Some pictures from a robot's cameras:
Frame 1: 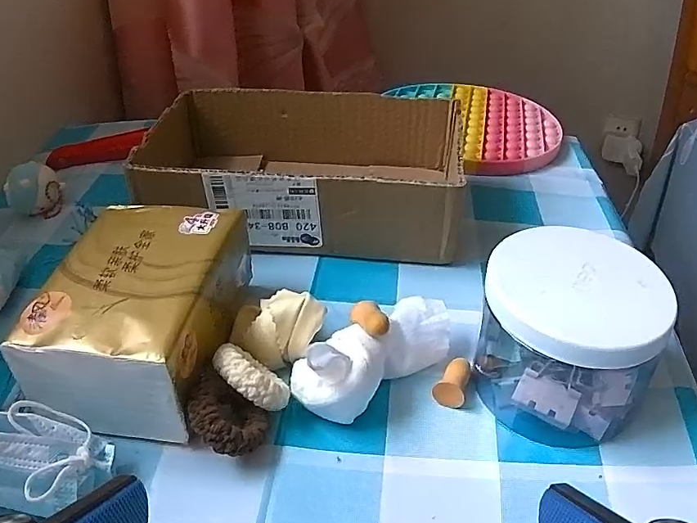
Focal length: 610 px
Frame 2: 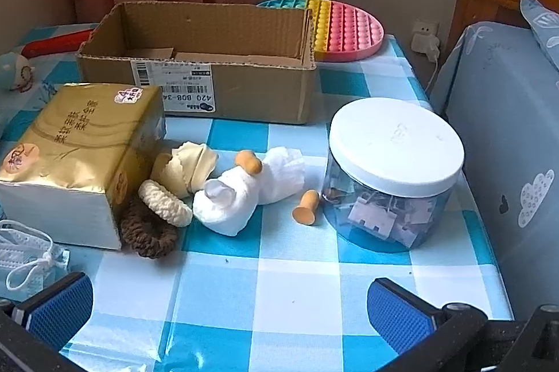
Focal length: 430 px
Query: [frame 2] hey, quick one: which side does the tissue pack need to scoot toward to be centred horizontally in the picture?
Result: right
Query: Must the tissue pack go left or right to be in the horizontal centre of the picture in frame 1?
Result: right
